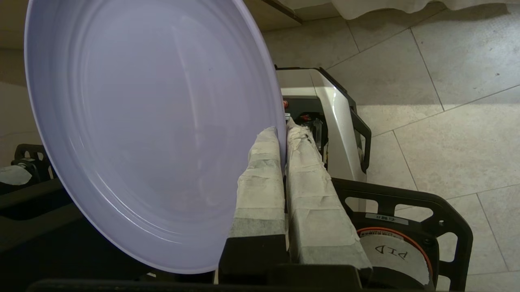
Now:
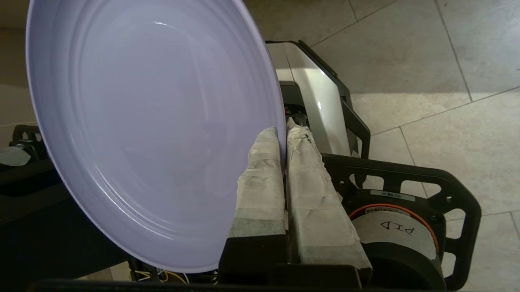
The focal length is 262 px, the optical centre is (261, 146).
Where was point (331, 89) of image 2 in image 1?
[343, 101]
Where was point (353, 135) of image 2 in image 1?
[359, 135]
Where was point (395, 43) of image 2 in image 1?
[387, 68]
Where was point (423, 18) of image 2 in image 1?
[407, 51]
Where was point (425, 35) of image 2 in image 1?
[408, 63]
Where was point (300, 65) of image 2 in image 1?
[321, 84]
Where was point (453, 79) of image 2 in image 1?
[430, 94]
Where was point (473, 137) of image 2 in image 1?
[446, 137]
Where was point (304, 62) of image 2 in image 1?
[323, 82]
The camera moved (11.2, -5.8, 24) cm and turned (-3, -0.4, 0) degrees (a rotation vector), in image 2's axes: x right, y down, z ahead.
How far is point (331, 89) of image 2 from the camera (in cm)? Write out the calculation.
Match in image 1: (343, 101)
Lens distortion: small
Corrected for the turn = (343, 101) rotated by (3, 0.4, 0) degrees = (346, 87)
Parallax in x = 346 - 331 = 15 px
Pixels from centre = 346 - 261 = 85 px
Depth = (focal length * move right - pixels from centre * move ahead) / parallax = (262 * 11.2 - 85 * 24) / 15 = (2934.4 - 2040) / 15 = 894.4 / 15 = 59.6 cm
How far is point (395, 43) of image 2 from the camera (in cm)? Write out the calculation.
Match in image 1: (387, 68)
Lens distortion: small
Corrected for the turn = (387, 68) rotated by (3, 0.4, 0) degrees = (391, 53)
Parallax in y = 53 - 43 = 10 px
Pixels from centre = 53 - 146 = -93 px
Depth = (focal length * move down - pixels from centre * move ahead) / parallax = (262 * (-5.8) - (-93) * 24) / 10 = (-1519.6 - (-2232)) / 10 = 712.4 / 10 = 71.2 cm
